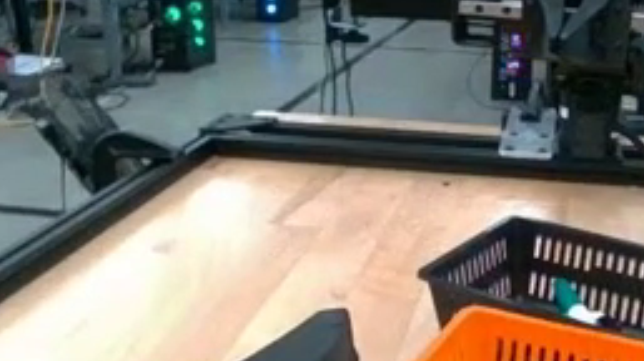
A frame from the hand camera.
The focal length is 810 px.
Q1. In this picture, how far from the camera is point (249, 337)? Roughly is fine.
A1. 49 cm

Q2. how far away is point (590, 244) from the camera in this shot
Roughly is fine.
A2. 47 cm

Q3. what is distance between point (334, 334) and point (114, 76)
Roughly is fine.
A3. 401 cm

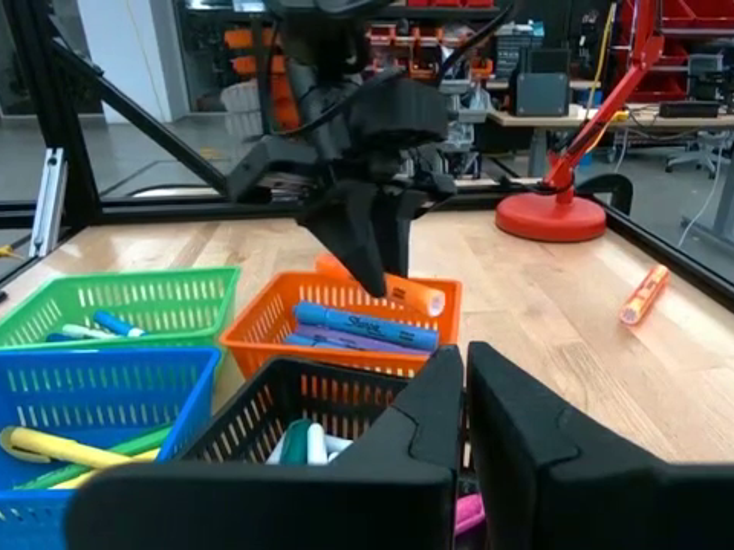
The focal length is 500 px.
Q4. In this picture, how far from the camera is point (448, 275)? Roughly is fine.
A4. 54 cm

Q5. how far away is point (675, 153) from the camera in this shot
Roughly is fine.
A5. 399 cm

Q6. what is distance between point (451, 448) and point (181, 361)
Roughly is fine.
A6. 29 cm

